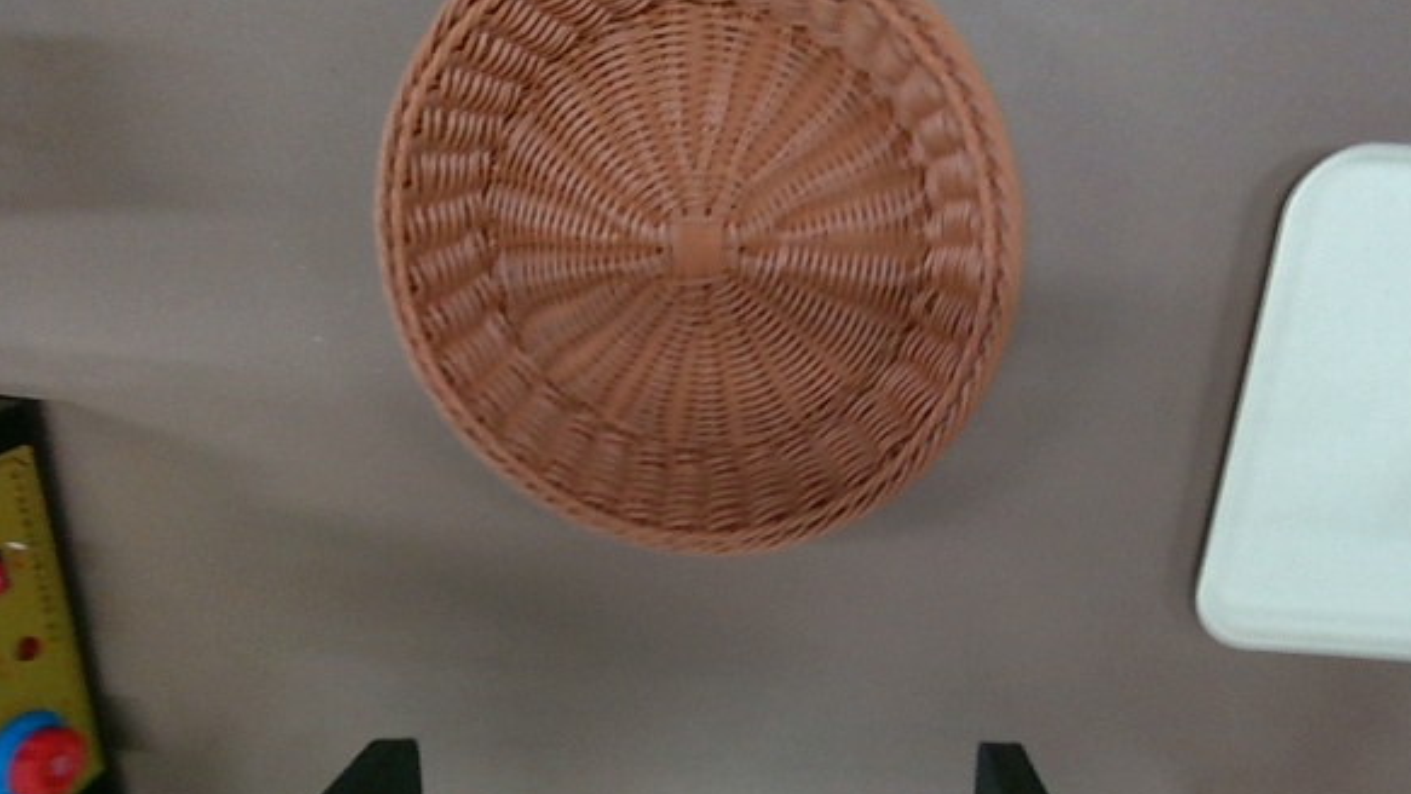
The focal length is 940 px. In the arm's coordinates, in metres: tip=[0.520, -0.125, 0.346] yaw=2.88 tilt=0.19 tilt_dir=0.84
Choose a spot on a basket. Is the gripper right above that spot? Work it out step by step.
Basket: pixel (698, 221)
Where the gripper would land: (805, 338)
Error right in the picture ≈ -0.053 m
Error up in the picture ≈ 0.058 m
Picture right, in the arm's axes = (cos(yaw), sin(yaw)) = (cos(2.88), sin(2.88)) = (-0.966, 0.259)
Picture up, in the arm's axes = (-sin(yaw), cos(yaw)) = (-0.259, -0.966)
Move = error right × picture right + error up × picture up = -0.053 × (-0.966, 0.259) + 0.058 × (-0.259, -0.966) = (0.036, -0.070) m
Goal = tip + move = (0.520, -0.125) + (0.036, -0.070) = (0.556, -0.195) m
Length of the move = √(0.036² + (-0.070)²) = 0.079 m
Lined up (within 0.02 m)? 0.079 ≥ 0.02, so no
